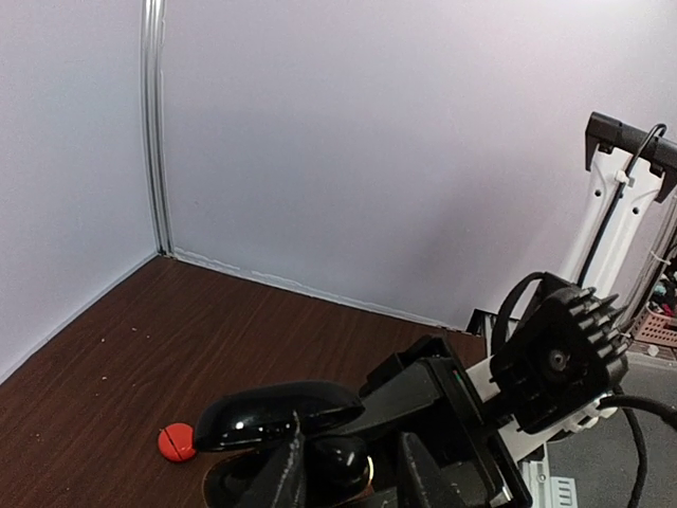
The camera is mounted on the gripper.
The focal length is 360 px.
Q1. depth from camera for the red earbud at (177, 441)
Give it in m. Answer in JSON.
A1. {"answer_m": 0.348}

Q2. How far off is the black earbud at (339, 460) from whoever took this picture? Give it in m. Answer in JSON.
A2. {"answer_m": 0.093}

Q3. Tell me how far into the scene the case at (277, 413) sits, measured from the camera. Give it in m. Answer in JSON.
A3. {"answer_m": 0.094}

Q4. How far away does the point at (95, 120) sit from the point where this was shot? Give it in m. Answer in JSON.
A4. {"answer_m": 0.501}

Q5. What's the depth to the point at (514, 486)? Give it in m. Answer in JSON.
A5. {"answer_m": 0.123}

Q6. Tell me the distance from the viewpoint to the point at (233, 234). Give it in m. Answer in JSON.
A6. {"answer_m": 0.724}

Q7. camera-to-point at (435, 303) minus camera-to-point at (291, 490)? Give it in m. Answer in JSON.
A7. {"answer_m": 0.594}

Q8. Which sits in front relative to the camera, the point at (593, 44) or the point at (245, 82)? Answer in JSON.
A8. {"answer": "point at (593, 44)"}

